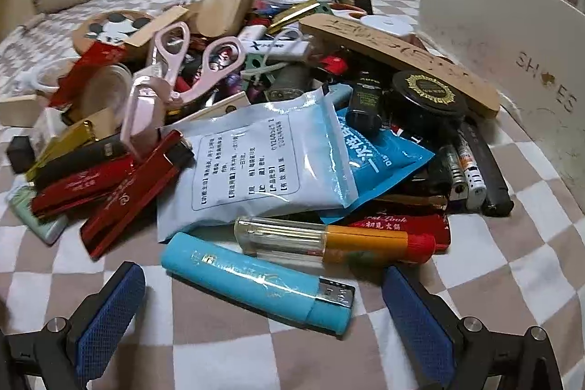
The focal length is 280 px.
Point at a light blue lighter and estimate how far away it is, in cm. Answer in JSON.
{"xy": [297, 296], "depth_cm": 9.7}
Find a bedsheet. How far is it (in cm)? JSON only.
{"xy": [203, 378], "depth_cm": 8.5}
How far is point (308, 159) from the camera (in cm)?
11.9
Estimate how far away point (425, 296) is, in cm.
7.8
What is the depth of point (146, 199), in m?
0.131
